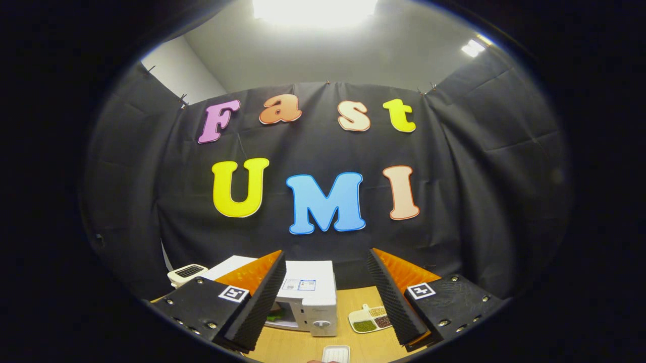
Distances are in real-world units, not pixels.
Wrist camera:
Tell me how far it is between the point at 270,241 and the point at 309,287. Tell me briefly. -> Approximately 15.1in.
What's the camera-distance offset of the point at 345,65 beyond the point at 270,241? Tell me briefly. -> 33.6in, approximately.
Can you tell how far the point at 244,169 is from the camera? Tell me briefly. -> About 28.3in from the camera.
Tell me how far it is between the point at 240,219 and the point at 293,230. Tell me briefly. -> About 10.3in apart.
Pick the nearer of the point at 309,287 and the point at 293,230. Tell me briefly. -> It's the point at 309,287.
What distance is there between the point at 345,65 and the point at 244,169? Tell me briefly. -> Approximately 77.7in.
